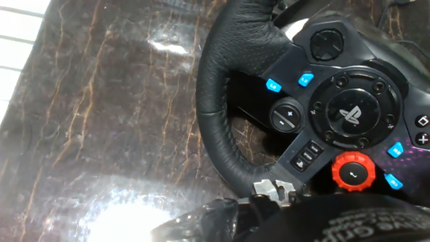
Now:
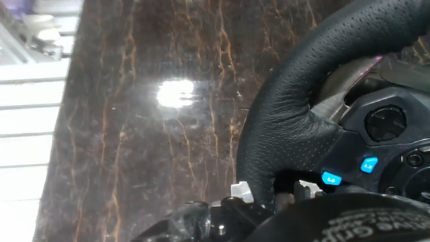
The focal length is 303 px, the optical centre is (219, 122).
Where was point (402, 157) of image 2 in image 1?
[332, 78]
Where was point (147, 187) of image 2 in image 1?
[122, 83]
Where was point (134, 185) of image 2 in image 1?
[110, 79]
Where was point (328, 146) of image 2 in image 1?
[278, 56]
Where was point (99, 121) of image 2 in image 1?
[90, 15]
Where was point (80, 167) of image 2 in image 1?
[64, 52]
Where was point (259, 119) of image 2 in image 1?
[227, 17]
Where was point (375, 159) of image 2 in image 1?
[312, 75]
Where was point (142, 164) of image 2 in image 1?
[121, 63]
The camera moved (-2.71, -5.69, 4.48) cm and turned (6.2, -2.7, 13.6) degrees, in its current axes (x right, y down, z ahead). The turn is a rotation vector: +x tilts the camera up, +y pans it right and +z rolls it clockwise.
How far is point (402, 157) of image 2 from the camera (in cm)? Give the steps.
Match in image 1: (332, 78)
Lens distortion: small
Without the rotation = (332, 78) rotated by (-6.2, 2.7, -13.6) degrees = (337, 83)
Disparity in y = 83 - 157 = -74 px
Pixels from centre = 83 - 122 = -39 px
Depth = (focal length * move down - pixels from centre * move ahead) / disparity = (303 * (-5.69) - (-39) * 4.48) / (-74) = (-1724.07 - (-174.72)) / (-74) = -1549.35 / (-74) = 20.9 cm
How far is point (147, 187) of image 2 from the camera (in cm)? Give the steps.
Match in image 1: (122, 83)
Lens distortion: small
Without the rotation = (122, 83) rotated by (-6.2, 2.7, -13.6) degrees = (135, 138)
Disparity in y = 138 - 187 = -49 px
Pixels from centre = 138 - 122 = 16 px
Depth = (focal length * move down - pixels from centre * move ahead) / disparity = (303 * (-5.69) - 16 * 4.48) / (-49) = (-1724.07 - 71.68) / (-49) = -1795.75 / (-49) = 36.6 cm
